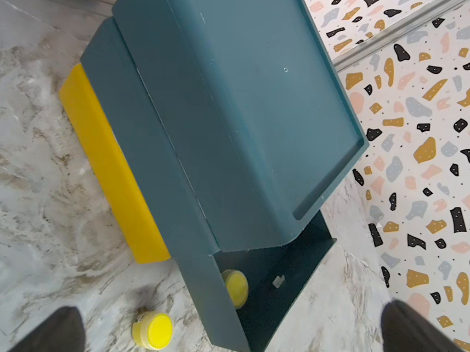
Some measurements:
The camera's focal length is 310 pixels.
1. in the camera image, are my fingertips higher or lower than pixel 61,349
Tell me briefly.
In the camera image, the fingertips appear higher than pixel 61,349.
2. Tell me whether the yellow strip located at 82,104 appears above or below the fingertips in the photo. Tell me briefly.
The yellow strip located at 82,104 appears above the fingertips in the photo.
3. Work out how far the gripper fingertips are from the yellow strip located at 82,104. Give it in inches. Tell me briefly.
From the fingertips, the distance to the yellow strip located at 82,104 comes to 10.9 in.
